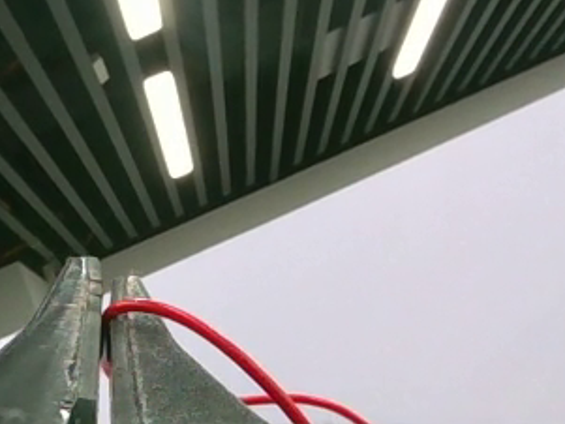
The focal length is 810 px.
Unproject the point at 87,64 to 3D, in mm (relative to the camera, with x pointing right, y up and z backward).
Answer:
(-619, 470, -2512)

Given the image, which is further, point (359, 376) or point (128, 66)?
point (128, 66)

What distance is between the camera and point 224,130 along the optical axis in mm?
3547

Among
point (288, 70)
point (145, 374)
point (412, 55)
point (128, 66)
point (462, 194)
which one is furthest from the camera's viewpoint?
point (412, 55)

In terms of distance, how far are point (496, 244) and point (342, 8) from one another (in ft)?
7.936

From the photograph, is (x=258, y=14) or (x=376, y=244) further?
(x=258, y=14)

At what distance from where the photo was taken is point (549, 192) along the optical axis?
0.776m

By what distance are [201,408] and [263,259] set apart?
664mm

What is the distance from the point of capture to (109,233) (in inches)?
158.40

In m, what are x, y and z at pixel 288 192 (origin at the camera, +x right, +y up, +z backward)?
(0.014, 0.107, -4.420)

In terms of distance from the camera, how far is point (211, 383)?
9.4cm

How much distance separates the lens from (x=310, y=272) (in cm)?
74.8

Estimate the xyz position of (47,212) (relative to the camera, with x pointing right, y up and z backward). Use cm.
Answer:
(-102.6, -0.6, -345.1)

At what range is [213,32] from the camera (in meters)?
2.714

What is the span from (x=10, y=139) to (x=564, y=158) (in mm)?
2325

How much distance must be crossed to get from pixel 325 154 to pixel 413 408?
12.262 feet

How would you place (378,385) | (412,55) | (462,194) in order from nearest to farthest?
(378,385)
(462,194)
(412,55)

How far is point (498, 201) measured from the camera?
2.534 feet

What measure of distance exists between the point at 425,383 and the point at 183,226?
12.077 feet

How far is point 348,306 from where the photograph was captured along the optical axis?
0.742 meters

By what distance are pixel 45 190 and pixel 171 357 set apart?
3.293m

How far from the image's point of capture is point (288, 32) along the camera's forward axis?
2.993 m

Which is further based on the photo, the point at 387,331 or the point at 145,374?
the point at 387,331
